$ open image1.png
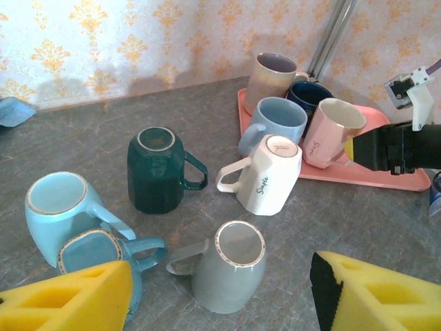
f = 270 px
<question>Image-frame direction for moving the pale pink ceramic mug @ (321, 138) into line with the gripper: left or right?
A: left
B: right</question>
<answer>A</answer>
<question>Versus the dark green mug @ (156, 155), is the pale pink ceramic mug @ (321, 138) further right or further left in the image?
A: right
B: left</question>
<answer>A</answer>
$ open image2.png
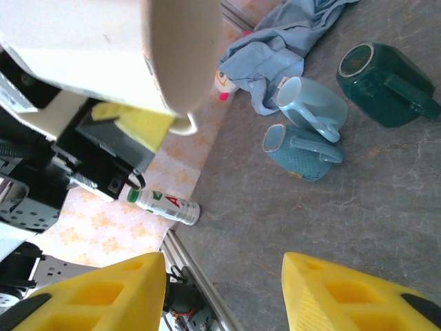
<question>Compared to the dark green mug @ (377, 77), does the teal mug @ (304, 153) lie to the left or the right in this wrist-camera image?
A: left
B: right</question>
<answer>A</answer>
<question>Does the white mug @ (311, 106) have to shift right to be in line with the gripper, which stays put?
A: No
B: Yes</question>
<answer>A</answer>
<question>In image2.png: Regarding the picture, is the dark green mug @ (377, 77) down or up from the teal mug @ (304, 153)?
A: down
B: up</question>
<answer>B</answer>
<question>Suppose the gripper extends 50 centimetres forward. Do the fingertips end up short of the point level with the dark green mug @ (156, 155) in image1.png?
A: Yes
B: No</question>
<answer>B</answer>
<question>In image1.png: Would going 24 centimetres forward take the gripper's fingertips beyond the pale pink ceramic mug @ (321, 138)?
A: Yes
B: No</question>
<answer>B</answer>
